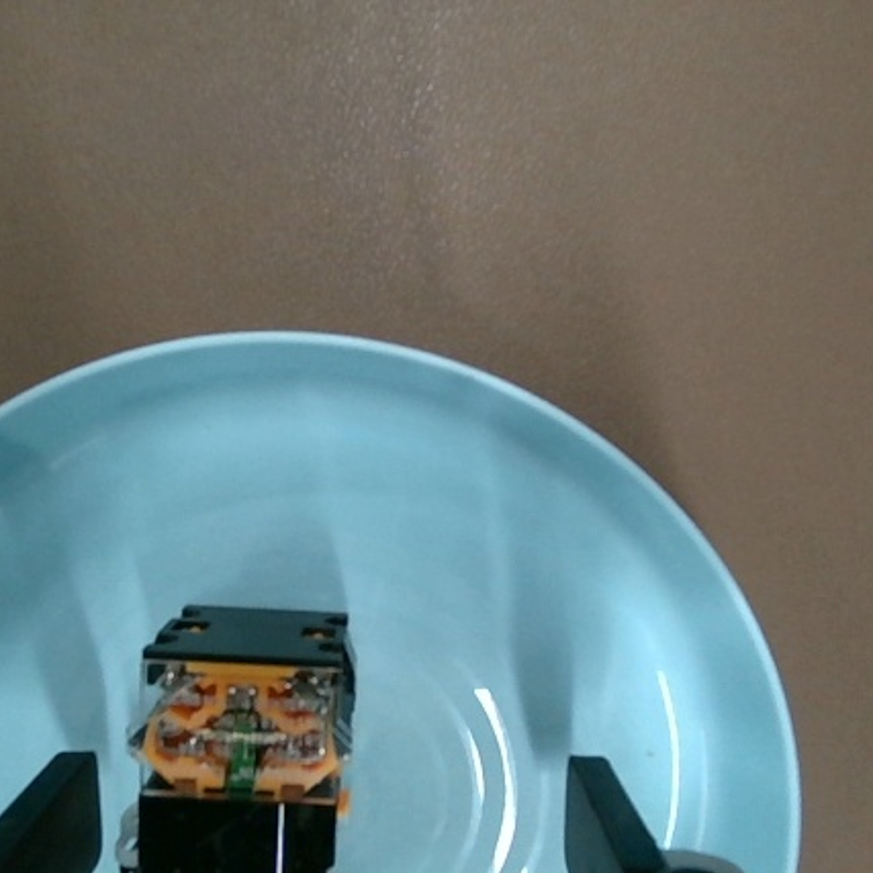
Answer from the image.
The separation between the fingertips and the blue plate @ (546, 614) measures 5.9 centimeters.
